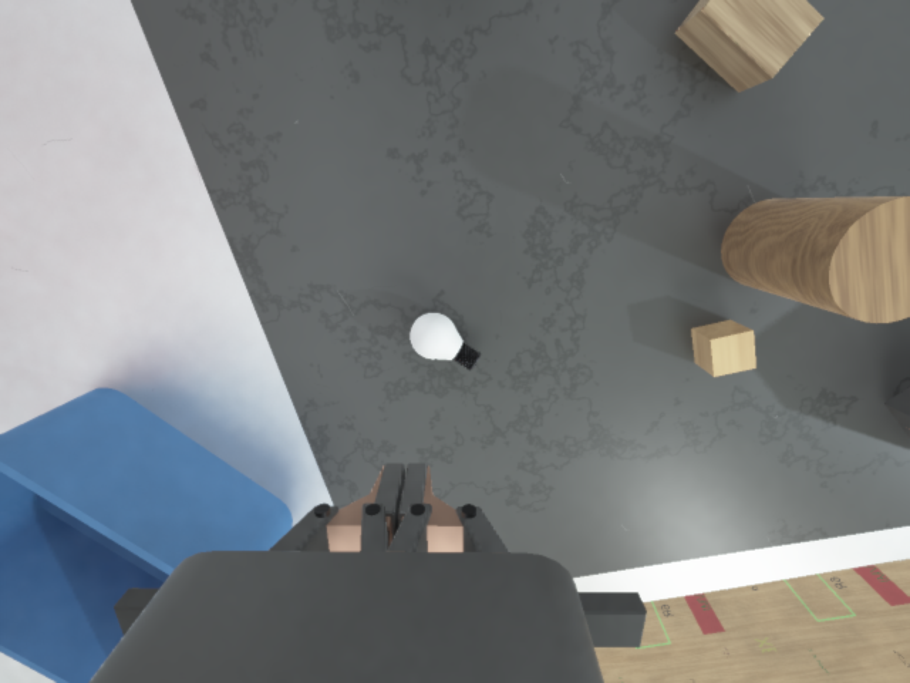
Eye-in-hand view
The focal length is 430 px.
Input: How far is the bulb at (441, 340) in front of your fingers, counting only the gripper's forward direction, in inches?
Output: Along the gripper's pointing direction, the bulb at (441, 340) lies ahead of the fingertips by 3.0 in.
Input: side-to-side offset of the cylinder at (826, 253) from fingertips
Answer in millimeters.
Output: The lateral move that lines the hand up with the cylinder at (826, 253) is 149 mm right.
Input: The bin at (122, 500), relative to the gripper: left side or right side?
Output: From the hand's current position, the bin at (122, 500) is to the left.
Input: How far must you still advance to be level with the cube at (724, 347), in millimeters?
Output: The approach-axis offset between the TCP and the cube at (724, 347) is 73 mm.
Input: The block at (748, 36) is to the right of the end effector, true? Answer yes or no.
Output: yes
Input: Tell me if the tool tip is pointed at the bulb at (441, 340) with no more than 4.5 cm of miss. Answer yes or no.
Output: yes
